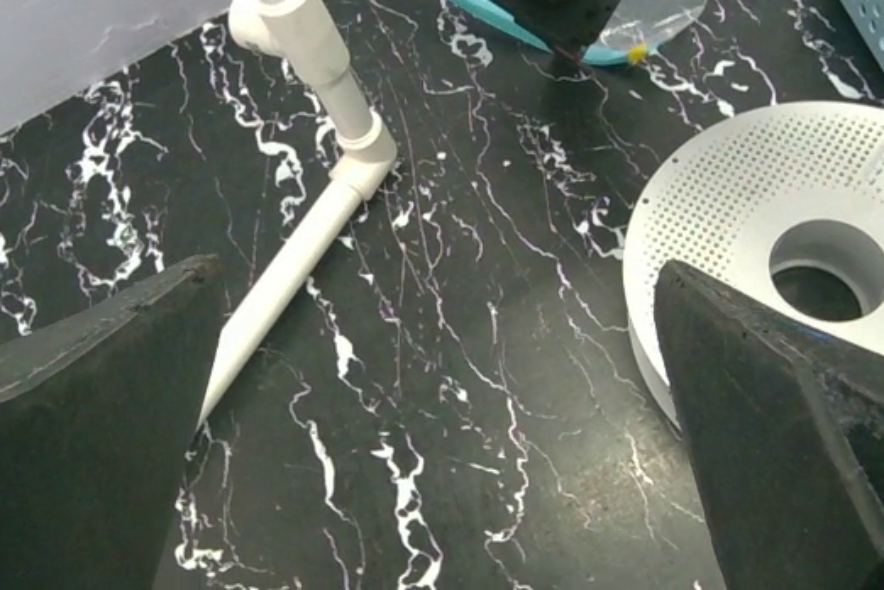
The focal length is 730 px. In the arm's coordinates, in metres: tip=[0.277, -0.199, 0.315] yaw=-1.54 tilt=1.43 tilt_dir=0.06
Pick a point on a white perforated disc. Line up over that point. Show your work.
White perforated disc: at (832, 187)
Going straight down, the gripper lands at: (570, 503)
Gap right in the picture: about 0.153 m
Gap up in the picture: about 0.136 m
Picture right, in the arm's axes = (cos(yaw), sin(yaw)) = (cos(-1.54), sin(-1.54)) = (0.031, -1.000)
Picture up, in the arm's axes = (-sin(yaw), cos(yaw)) = (1.000, 0.031)
Move = gap right * picture right + gap up * picture up = 0.153 * (0.031, -1.000) + 0.136 * (1.000, 0.031) = (0.141, -0.149) m
Goal = tip + move = (0.277, -0.199) + (0.141, -0.149) = (0.418, -0.348) m
Length of the move = sqrt(0.141^2 + (-0.149)^2) = 0.205 m
Lined up before the move (within 0.02 m)? 0.205 >= 0.02, so no
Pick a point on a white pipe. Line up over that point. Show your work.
White pipe: at (319, 229)
Going straight down, the gripper lands at: (570, 503)
Gap right in the picture: about -0.151 m
Gap up in the picture: about 0.174 m
Picture right, in the arm's axes = (cos(yaw), sin(yaw)) = (cos(-1.54), sin(-1.54)) = (0.031, -1.000)
Picture up, in the arm's axes = (-sin(yaw), cos(yaw)) = (1.000, 0.031)
Move = gap right * picture right + gap up * picture up = -0.151 * (0.031, -1.000) + 0.174 * (1.000, 0.031) = (0.169, 0.156) m
Goal = tip + move = (0.277, -0.199) + (0.169, 0.156) = (0.446, -0.043) m
Length of the move = sqrt(0.169^2 + 0.156^2) = 0.230 m
Lined up before the move (within 0.02 m)? 0.230 >= 0.02, so no
